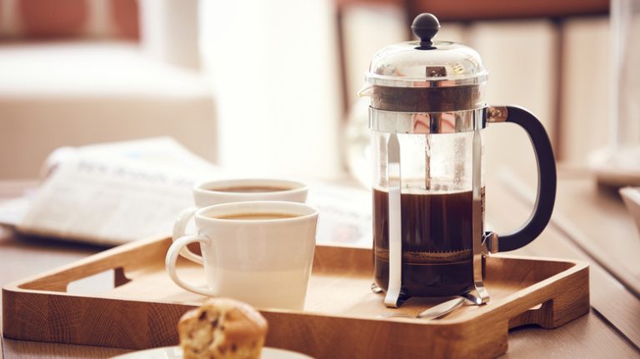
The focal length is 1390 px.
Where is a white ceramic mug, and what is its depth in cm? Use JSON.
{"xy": [252, 251], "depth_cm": 109.2}
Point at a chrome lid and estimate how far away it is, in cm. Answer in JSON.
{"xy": [426, 61], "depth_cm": 112.0}
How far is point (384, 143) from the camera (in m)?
1.18
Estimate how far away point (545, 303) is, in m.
1.15
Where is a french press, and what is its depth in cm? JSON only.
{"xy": [438, 168], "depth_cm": 117.2}
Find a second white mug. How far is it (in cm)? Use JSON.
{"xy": [237, 195], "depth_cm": 124.2}
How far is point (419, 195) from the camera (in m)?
1.14
